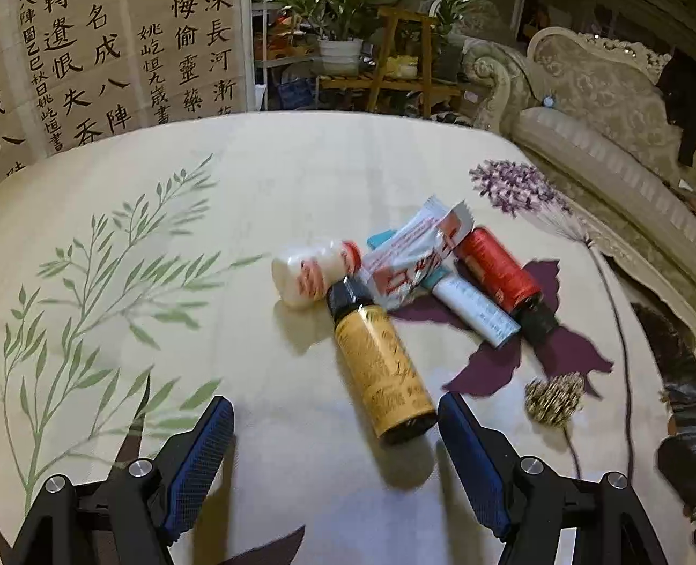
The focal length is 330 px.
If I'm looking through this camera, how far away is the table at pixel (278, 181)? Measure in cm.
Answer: The table at pixel (278, 181) sits about 23.0 cm away.
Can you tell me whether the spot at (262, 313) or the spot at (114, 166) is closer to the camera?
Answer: The spot at (262, 313) is nearer.
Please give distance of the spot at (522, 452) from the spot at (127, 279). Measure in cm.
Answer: About 22.1 cm apart.
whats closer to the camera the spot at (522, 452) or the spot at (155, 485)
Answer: the spot at (155, 485)
